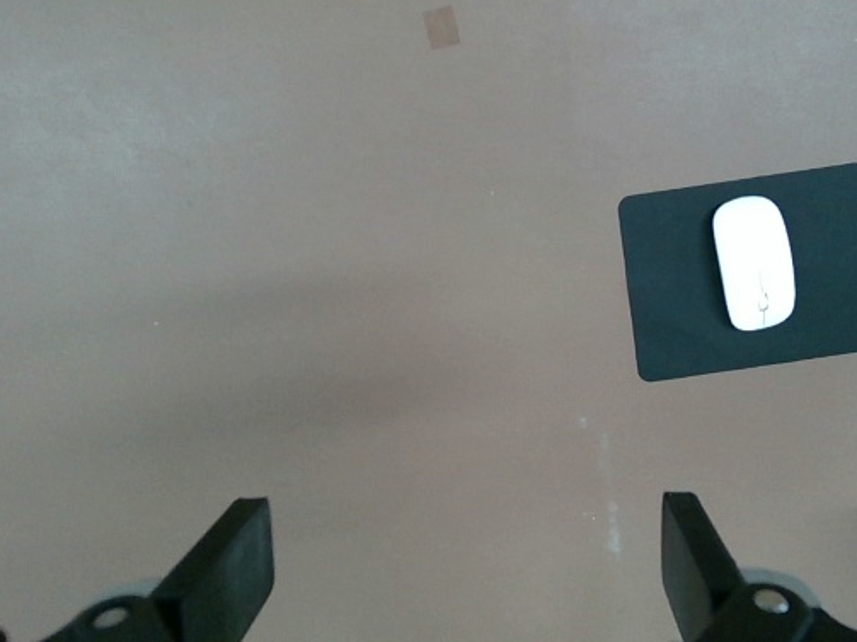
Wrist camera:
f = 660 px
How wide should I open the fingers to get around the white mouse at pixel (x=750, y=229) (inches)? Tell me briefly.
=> The physical width of the white mouse at pixel (x=750, y=229) comes out to 2.3 in.
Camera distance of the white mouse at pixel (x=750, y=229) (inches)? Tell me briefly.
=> The camera sees the white mouse at pixel (x=750, y=229) at a depth of 20.9 in.
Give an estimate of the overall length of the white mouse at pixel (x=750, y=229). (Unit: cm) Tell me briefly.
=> A ruler laid along the white mouse at pixel (x=750, y=229) would read about 10.9 cm.
